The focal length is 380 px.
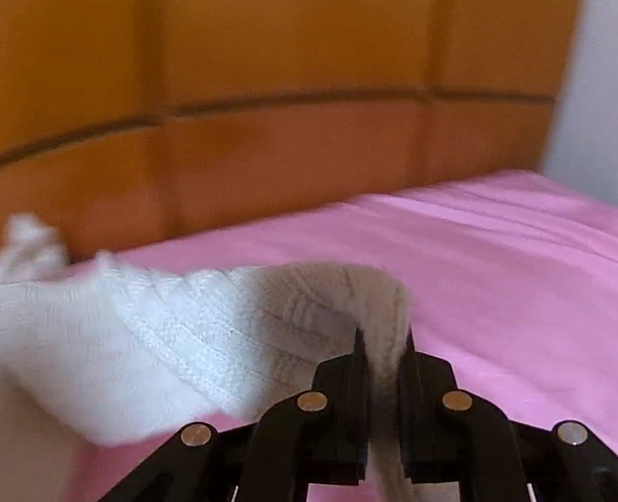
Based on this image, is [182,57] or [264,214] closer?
[182,57]

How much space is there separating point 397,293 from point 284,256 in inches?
14.30

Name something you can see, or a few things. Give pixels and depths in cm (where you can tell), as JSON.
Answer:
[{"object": "bedcover", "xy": [560, 279], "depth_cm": 36.5}, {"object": "garment", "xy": [184, 335]}]

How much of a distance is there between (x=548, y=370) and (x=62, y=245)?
63.9 cm

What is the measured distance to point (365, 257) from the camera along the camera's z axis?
474mm

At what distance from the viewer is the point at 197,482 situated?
6.0cm

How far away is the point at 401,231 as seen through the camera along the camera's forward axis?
1.719 ft

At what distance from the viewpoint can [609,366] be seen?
26.0 cm

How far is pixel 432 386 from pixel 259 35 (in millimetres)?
505

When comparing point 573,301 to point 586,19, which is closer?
point 573,301

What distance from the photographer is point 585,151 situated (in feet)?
2.237

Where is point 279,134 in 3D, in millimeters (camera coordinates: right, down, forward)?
(-48, -172, 549)

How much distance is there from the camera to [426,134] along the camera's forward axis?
640mm

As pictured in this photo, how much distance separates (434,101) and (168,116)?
1.446 ft

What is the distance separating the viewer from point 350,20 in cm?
48.4

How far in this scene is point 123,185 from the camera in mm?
501

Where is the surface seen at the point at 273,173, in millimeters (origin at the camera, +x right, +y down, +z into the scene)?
(-56, -118, 581)

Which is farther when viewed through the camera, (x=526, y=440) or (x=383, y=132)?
(x=383, y=132)
